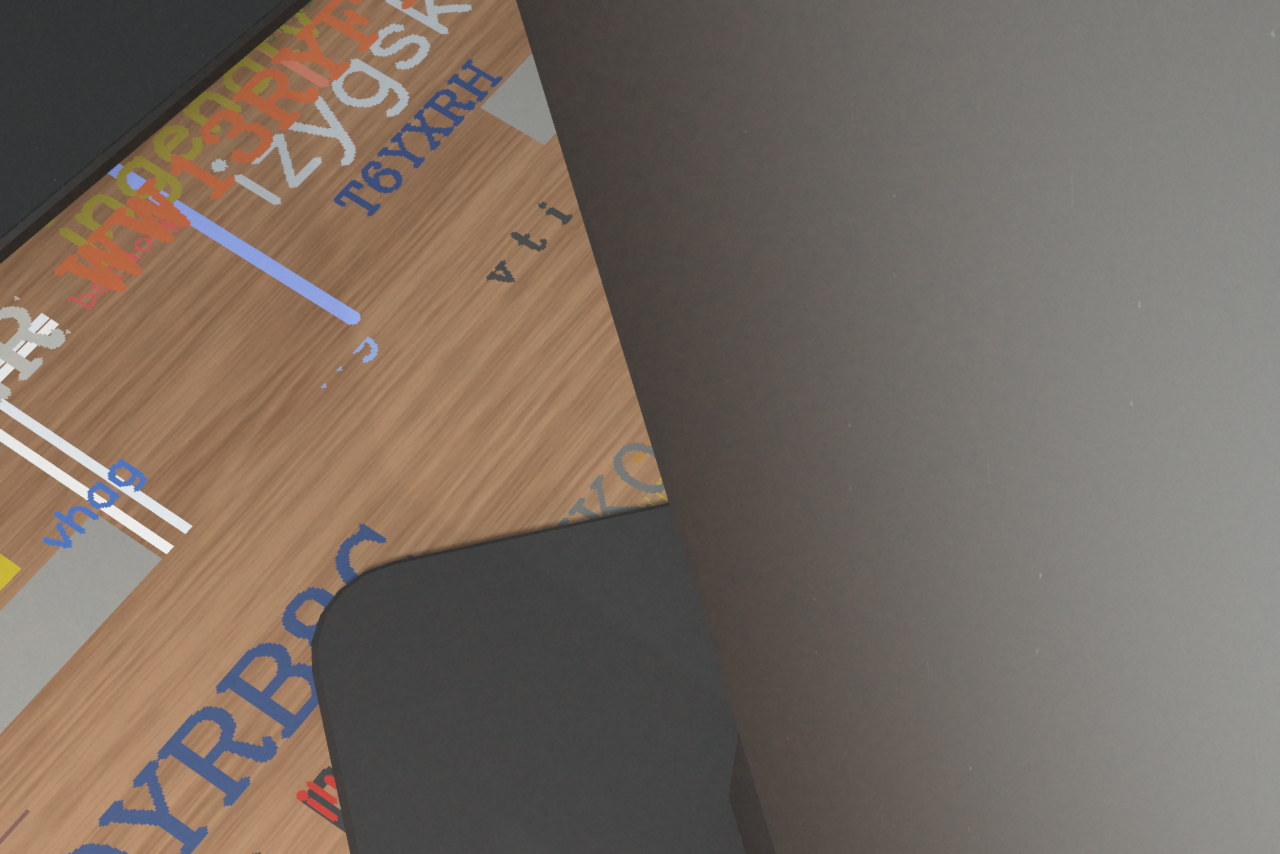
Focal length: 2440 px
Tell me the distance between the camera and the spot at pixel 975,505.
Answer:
29.6 cm.
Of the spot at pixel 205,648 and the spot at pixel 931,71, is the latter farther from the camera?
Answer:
No.
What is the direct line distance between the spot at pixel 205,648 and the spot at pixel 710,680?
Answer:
12.7 cm.
